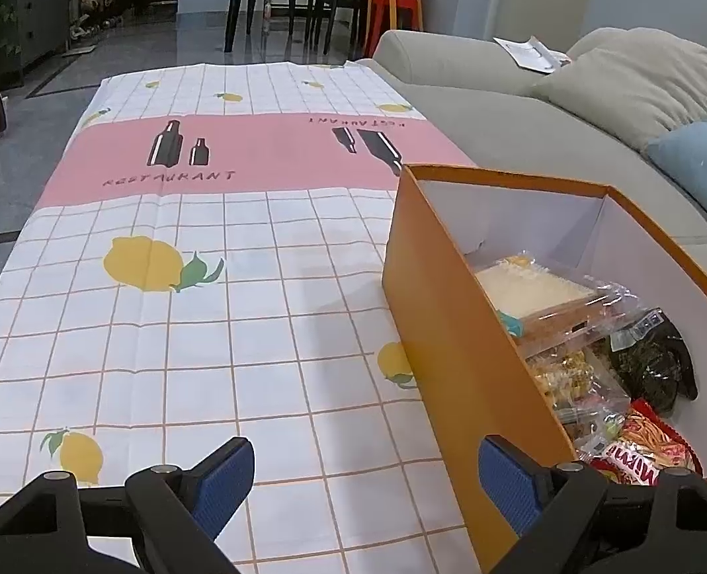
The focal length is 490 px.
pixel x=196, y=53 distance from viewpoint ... 118.9 inches
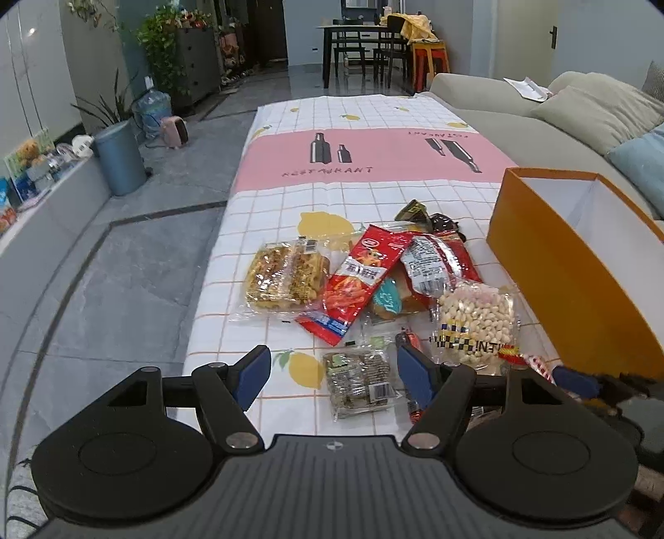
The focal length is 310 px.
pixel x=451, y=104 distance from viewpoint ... 39.4 inches
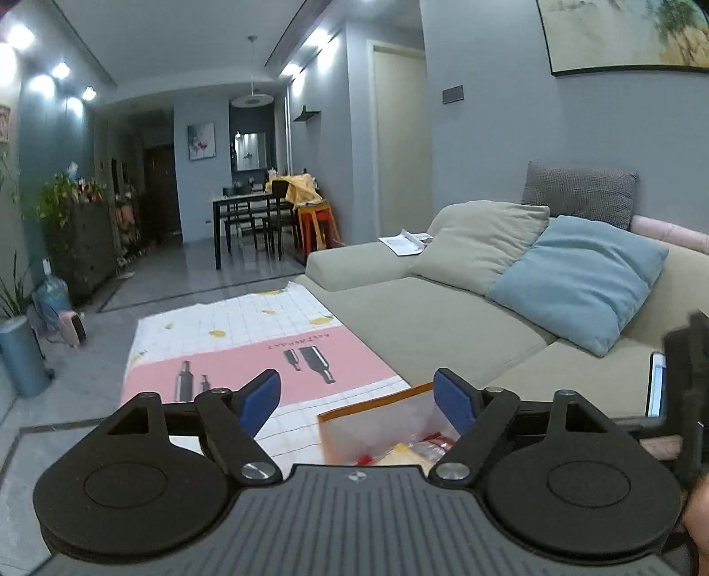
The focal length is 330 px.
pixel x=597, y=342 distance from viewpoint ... 23.9 inches
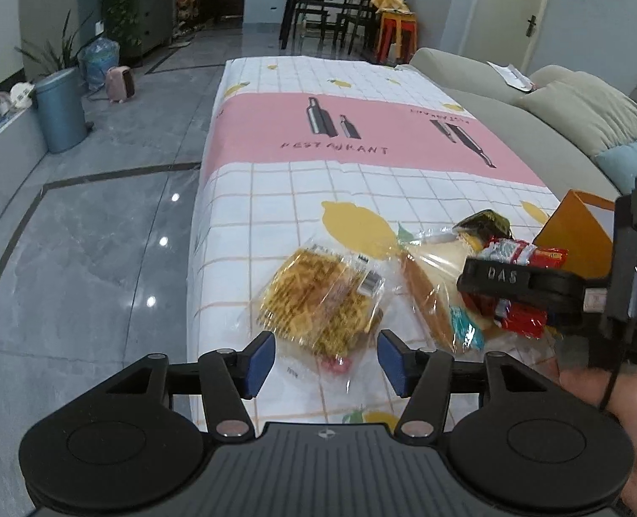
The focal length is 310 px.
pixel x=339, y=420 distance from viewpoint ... 7.8 inches
